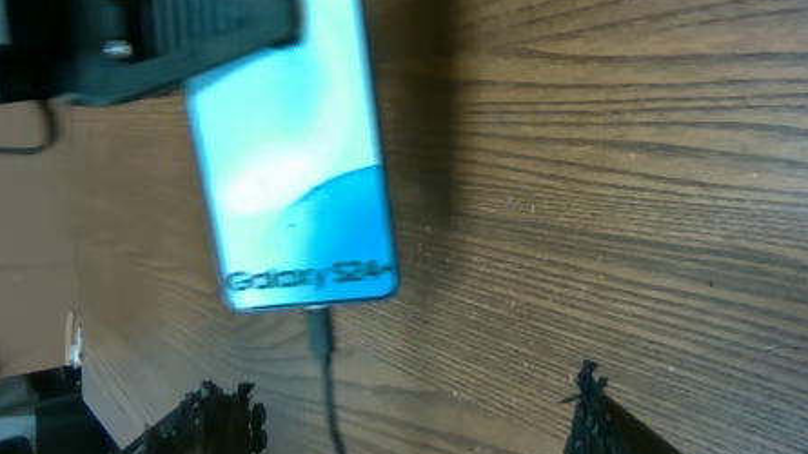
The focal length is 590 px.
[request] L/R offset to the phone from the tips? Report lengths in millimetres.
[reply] left by 52
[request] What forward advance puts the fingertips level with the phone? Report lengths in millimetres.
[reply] 153
